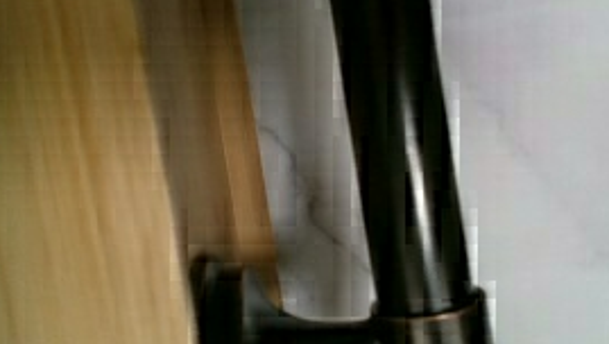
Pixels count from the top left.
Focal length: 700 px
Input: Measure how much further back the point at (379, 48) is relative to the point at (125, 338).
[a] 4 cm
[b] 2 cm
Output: [a]
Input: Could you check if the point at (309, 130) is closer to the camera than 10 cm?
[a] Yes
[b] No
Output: [b]
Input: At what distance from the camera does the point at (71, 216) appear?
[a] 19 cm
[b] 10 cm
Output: [b]
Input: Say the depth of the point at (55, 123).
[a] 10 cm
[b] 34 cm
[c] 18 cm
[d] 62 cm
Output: [a]
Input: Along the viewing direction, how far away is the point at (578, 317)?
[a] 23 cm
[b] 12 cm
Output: [a]
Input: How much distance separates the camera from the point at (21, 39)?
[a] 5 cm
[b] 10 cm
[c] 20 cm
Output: [b]
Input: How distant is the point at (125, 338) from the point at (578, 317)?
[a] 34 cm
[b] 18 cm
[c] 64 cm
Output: [b]
